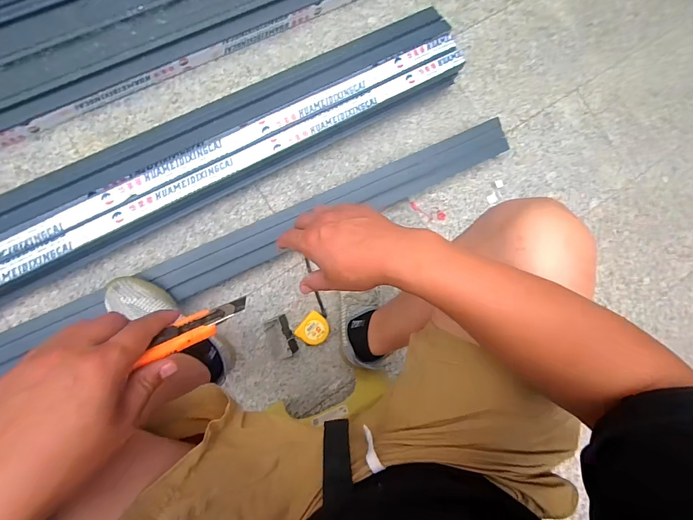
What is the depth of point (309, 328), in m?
0.787
